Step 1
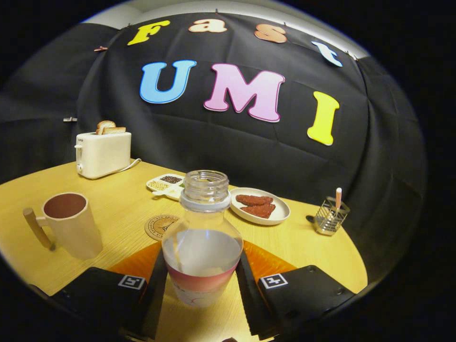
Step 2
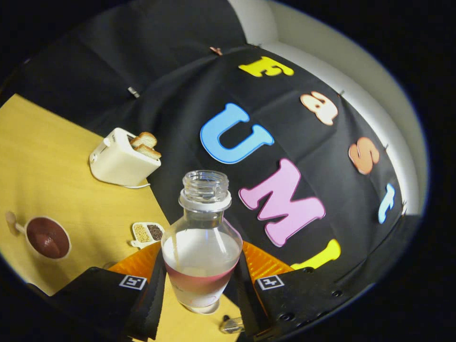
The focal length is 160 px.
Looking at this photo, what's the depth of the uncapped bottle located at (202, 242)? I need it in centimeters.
9.2 cm.
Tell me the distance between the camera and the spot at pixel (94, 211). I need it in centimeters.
27.5 cm.
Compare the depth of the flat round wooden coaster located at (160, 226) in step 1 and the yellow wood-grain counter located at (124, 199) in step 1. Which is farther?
The yellow wood-grain counter.
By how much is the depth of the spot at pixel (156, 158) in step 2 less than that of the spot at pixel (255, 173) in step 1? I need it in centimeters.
18.1 cm.
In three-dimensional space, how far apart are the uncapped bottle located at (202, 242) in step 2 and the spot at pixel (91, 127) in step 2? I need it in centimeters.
134.9 cm.
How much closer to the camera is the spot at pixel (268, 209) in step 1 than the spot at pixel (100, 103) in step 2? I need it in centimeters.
34.9 cm.
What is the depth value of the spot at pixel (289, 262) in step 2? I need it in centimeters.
54.1 cm.
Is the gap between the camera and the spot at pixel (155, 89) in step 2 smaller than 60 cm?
No.
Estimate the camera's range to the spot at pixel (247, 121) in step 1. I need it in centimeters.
63.1 cm.
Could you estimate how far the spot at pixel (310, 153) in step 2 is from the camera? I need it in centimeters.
67.4 cm.
